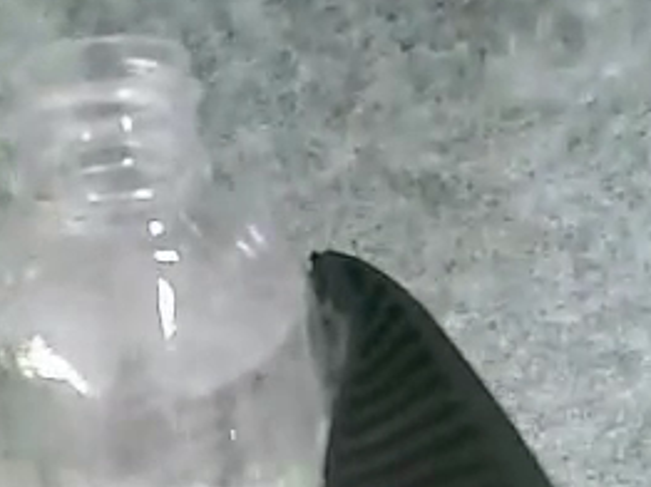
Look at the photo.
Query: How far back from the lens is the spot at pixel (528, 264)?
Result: Approx. 6.6 inches
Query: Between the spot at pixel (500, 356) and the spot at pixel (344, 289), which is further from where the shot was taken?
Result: The spot at pixel (500, 356)
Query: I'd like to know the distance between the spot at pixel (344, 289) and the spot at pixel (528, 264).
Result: Approx. 2.2 inches
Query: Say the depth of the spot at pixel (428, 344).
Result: Approx. 4.4 inches
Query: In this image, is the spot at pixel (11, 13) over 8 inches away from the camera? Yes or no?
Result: No
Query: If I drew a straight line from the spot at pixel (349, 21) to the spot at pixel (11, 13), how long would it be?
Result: Approx. 1.7 inches
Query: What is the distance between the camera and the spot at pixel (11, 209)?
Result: Approx. 5.5 inches
